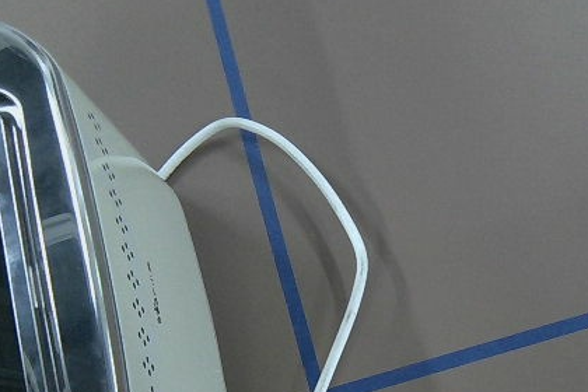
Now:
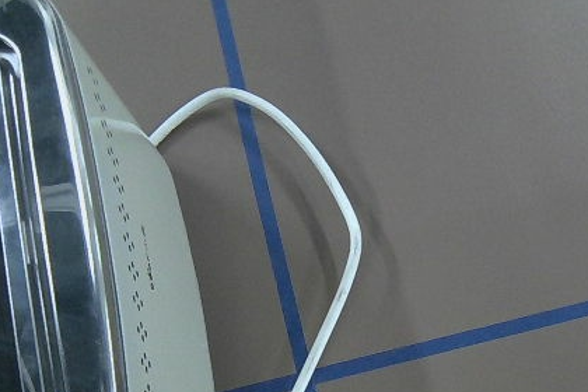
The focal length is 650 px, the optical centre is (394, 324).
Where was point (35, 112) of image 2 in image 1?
[37, 161]
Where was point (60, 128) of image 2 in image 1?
[61, 175]
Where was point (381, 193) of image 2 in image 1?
[386, 212]
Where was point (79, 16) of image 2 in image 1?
[89, 56]
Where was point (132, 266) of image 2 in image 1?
[137, 303]
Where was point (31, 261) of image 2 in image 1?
[38, 305]
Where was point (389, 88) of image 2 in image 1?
[391, 108]
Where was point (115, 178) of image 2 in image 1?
[118, 219]
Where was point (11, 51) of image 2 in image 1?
[13, 104]
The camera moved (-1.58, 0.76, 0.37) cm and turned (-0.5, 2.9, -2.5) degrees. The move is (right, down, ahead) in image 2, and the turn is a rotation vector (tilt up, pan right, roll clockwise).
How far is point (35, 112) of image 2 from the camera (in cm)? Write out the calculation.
Match in image 1: (37, 161)
Lens distortion: small
Corrected for the turn = (37, 161) rotated by (0.5, -2.9, 2.5) degrees = (0, 133)
Parallax in x = 0 - 35 = -35 px
Pixels from centre = 0 - 394 = -394 px
Depth = (focal length · move right - pixels from centre · move ahead) / parallax = (650 · (-1.58) - (-394) · 0.37) / (-35) = (-1027 - (-145.78)) / (-35) = -881.22 / (-35) = 25.2 cm
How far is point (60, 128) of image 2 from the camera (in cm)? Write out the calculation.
Match in image 1: (61, 175)
Lens distortion: small
Corrected for the turn = (61, 175) rotated by (0.5, -2.9, 2.5) degrees = (25, 149)
Parallax in x = 25 - 60 = -35 px
Pixels from centre = 25 - 394 = -369 px
Depth = (focal length · move right - pixels from centre · move ahead) / parallax = (650 · (-1.58) - (-369) · 0.37) / (-35) = (-1027 - (-136.53)) / (-35) = -890.47 / (-35) = 25.4 cm
